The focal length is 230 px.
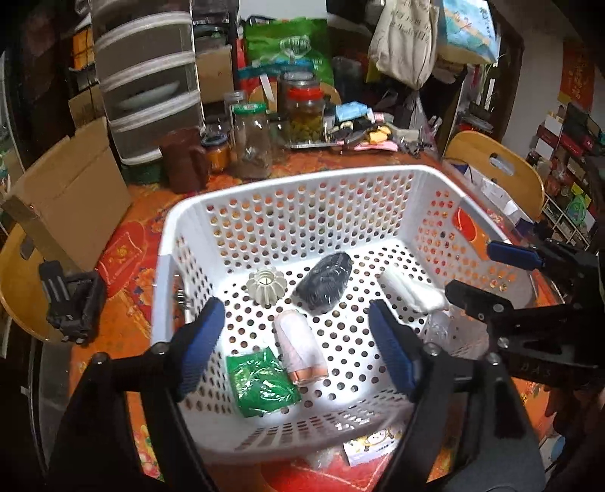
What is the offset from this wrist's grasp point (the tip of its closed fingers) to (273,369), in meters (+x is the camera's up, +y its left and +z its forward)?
(-0.085, 0.021, 0.061)

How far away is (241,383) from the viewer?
7.12 inches

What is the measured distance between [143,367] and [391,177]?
274 mm

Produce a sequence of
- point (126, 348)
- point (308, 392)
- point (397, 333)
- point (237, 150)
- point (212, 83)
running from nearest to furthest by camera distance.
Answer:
1. point (397, 333)
2. point (308, 392)
3. point (126, 348)
4. point (237, 150)
5. point (212, 83)

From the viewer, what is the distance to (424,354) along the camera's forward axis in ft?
0.226

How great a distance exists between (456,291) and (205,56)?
3.080 ft

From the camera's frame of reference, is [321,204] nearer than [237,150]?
Yes

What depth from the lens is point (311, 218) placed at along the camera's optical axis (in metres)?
0.258

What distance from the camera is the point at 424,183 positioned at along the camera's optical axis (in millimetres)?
254

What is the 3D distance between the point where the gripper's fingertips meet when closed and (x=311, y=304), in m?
0.107

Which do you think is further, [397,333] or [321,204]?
[321,204]

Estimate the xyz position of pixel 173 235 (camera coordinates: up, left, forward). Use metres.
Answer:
(0.004, 0.098, 0.169)

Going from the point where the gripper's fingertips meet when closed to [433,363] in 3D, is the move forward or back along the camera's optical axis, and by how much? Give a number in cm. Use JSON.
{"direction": "back", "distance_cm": 6.8}

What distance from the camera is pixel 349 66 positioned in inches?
34.00

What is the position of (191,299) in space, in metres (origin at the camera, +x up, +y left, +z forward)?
(-0.049, 0.087, 0.176)

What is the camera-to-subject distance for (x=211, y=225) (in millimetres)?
222

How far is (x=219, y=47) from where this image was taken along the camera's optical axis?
590 millimetres

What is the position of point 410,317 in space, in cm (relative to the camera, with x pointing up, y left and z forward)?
(-8.9, -13.2, 23.6)

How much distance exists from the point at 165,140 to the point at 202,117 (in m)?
0.157

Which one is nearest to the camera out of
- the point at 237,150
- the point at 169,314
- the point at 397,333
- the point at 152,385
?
the point at 152,385

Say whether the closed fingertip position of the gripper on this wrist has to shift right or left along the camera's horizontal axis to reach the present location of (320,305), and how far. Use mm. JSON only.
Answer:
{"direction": "right", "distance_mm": 25}

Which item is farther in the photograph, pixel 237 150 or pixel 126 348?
pixel 237 150

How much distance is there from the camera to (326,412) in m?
0.170

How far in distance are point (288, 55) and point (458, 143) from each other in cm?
72.8

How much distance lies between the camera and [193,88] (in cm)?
40.8

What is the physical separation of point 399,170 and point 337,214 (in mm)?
91

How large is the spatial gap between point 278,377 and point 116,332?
22.2 cm
